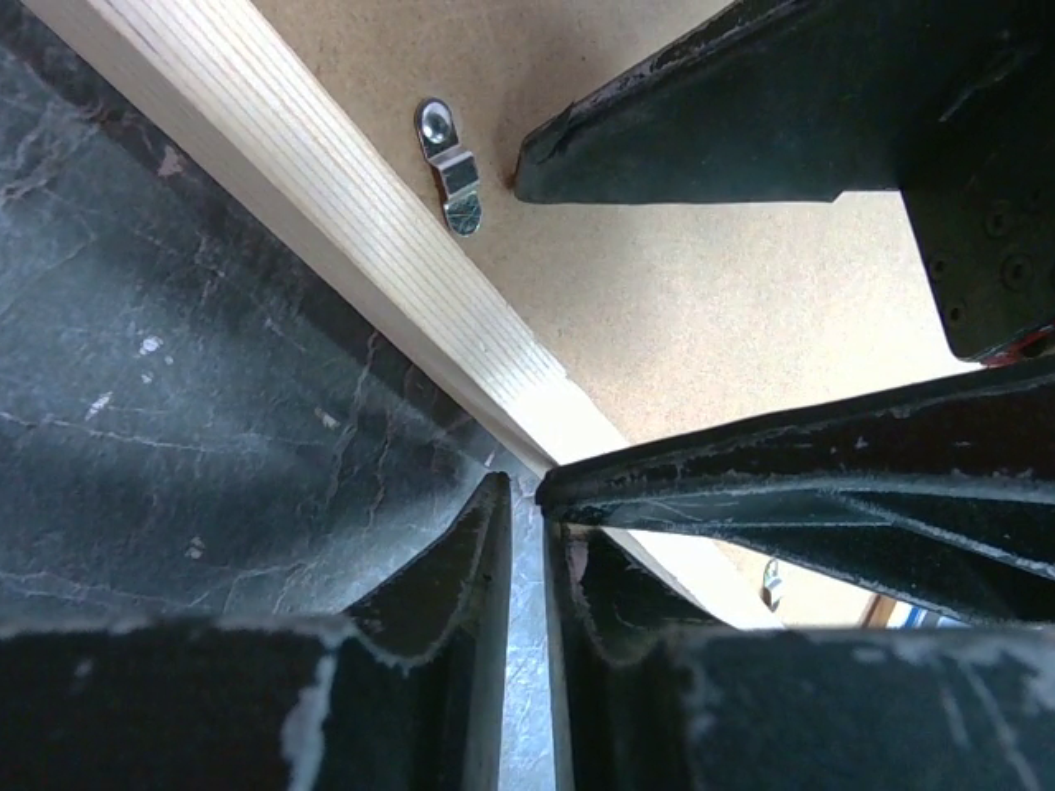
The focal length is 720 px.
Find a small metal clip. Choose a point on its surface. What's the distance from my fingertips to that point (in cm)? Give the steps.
Where the fingertips would meet: at (524, 487), depth ≈ 14.9 cm
Small metal clip: at (437, 132), depth ≈ 11.4 cm
Forward = object depth - fingertip depth = 11.4 - 14.9 = -3.5 cm
Right of the fingertips ≈ -1.3 cm
Down from the fingertips ≈ -6.1 cm
Straight-line distance = √(forward² + right² + down²) = √((-3.5)² + (-1.3)² + (-6.1)²) = 7.2 cm
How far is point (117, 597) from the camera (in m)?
0.109
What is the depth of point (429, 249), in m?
0.105
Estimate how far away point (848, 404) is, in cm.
8.1
